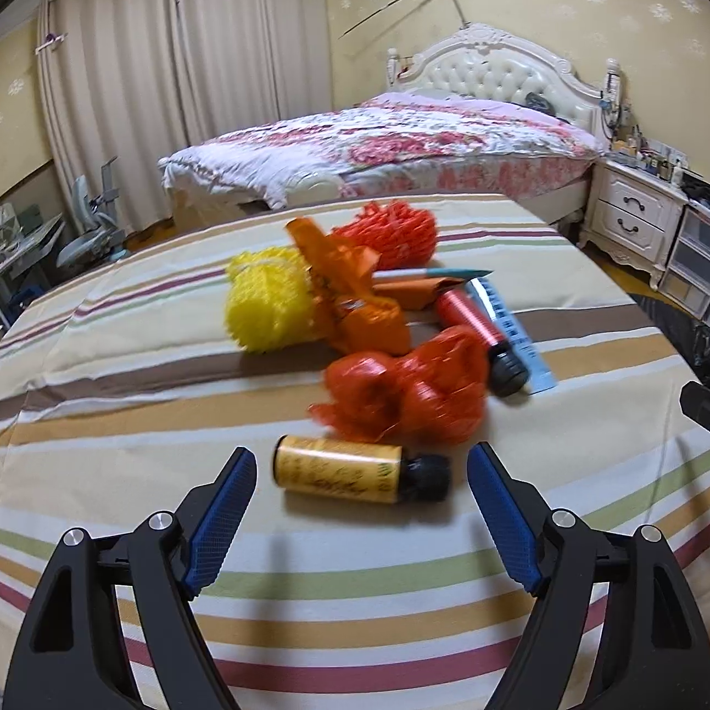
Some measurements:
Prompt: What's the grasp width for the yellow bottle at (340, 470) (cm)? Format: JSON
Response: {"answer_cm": 2}

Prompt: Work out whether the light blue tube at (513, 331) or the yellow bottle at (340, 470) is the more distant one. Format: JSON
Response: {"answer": "light blue tube"}

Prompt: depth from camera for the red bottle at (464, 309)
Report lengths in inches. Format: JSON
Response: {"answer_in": 7}

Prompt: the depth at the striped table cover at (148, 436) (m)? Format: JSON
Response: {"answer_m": 0.16}

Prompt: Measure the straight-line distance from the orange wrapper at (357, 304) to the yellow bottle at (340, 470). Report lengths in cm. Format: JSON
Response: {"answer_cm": 8}

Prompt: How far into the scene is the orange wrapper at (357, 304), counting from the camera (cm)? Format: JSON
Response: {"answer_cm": 17}

